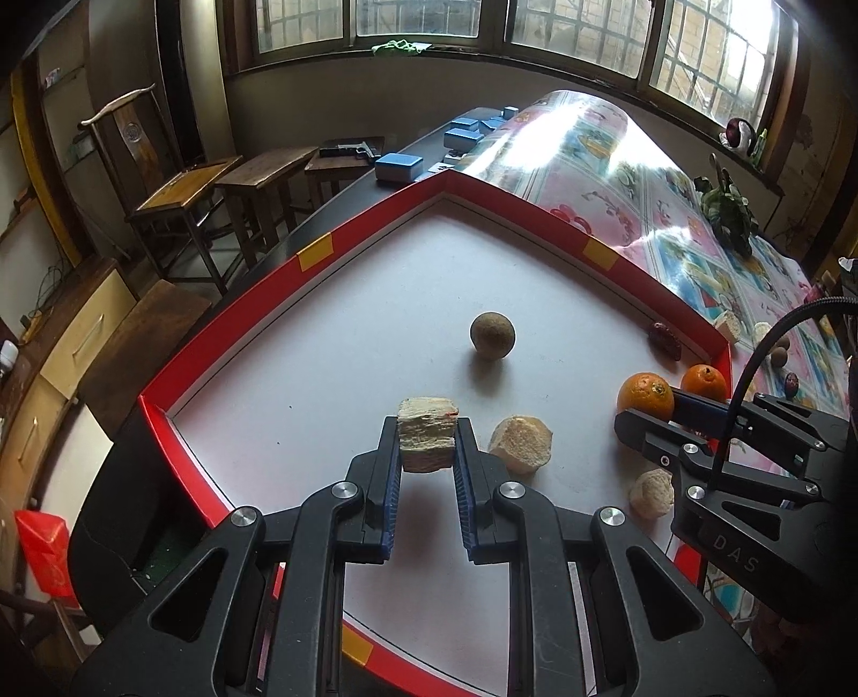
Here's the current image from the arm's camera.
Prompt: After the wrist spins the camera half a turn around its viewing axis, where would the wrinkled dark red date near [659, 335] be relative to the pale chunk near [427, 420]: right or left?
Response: left

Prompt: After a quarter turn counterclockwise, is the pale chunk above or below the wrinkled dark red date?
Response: below

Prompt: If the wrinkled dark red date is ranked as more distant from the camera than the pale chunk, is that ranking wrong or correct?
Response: correct

